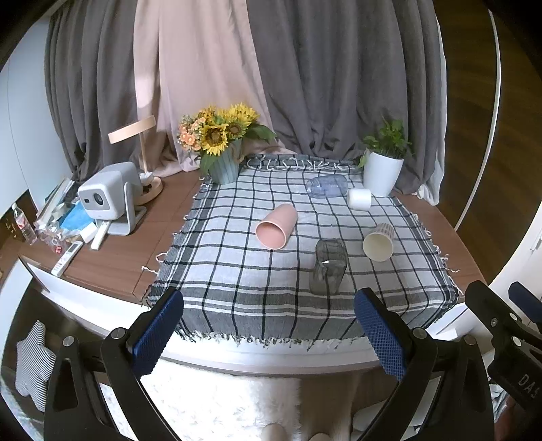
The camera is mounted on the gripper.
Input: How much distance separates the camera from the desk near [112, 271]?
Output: 0.419 meters
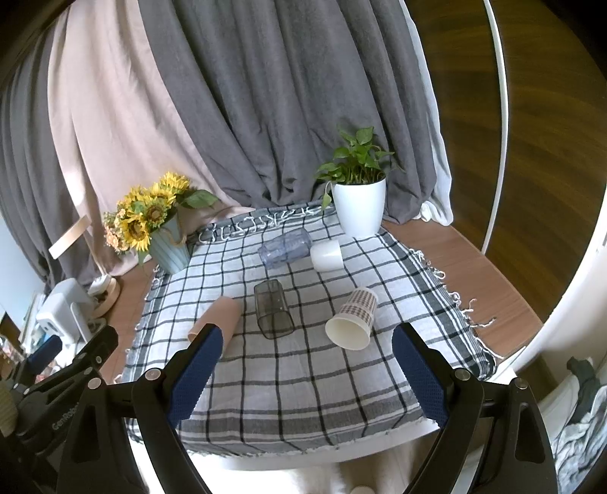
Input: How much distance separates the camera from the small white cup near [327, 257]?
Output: 0.487 meters
